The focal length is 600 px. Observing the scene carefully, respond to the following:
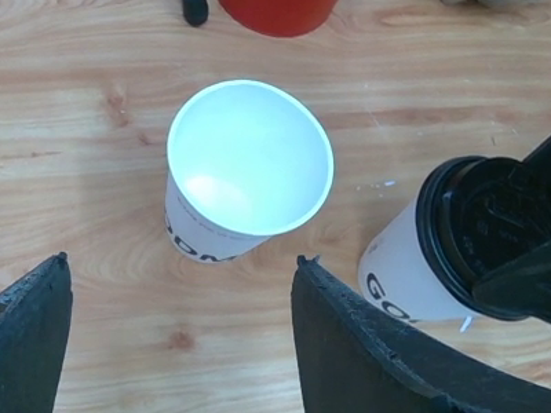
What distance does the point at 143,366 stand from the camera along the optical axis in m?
0.362

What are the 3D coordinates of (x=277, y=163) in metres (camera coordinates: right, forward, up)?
(0.000, 0.349, 0.025)

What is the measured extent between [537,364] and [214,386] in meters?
0.235

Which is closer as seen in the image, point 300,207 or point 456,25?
point 300,207

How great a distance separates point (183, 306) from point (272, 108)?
0.463ft

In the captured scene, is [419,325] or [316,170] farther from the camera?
[419,325]

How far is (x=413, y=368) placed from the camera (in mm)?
87

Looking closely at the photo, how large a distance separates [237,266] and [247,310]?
3.0cm

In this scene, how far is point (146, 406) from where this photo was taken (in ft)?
1.166

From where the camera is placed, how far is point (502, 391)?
0.079 metres

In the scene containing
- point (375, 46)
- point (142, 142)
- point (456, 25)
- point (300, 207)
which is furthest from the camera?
point (456, 25)

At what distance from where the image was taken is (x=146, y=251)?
388mm

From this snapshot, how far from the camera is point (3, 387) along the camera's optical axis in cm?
8.7

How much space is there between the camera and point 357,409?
9.8cm

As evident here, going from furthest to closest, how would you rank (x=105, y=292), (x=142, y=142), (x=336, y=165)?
(x=336, y=165), (x=142, y=142), (x=105, y=292)

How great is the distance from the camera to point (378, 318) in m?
0.110

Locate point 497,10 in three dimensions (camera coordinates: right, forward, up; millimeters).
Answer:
(196, 563, 176)

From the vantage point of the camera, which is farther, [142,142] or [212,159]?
[142,142]

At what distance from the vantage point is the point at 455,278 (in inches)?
12.71

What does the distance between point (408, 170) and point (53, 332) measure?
387mm

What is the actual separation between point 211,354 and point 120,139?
0.523ft

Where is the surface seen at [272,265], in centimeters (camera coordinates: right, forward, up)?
(-0.4, 41.3, -4.0)

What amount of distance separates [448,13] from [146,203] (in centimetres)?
32.4
